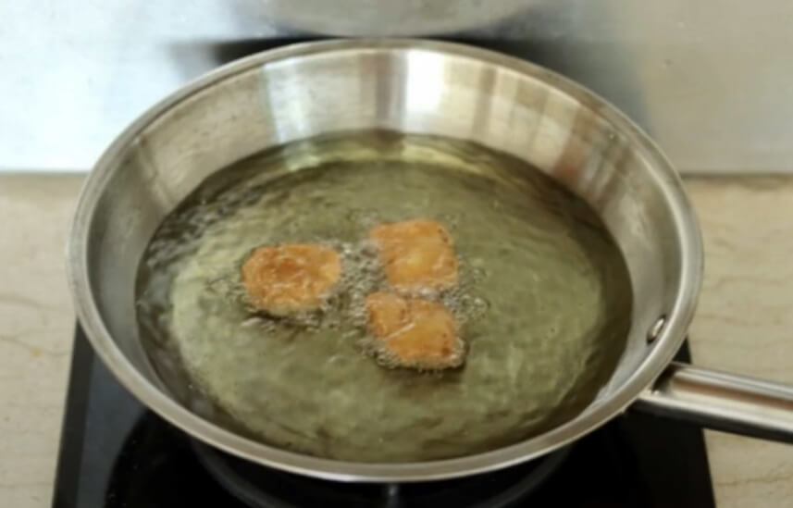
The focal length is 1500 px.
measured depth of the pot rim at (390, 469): 0.576m.
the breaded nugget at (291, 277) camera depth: 0.705m.
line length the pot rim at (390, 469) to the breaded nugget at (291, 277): 0.156m.
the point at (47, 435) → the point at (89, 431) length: 0.028m.
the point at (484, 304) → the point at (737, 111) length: 0.178m.
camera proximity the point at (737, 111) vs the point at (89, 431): The point at (89, 431).
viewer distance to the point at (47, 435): 0.681m.
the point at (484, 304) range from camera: 0.708m.
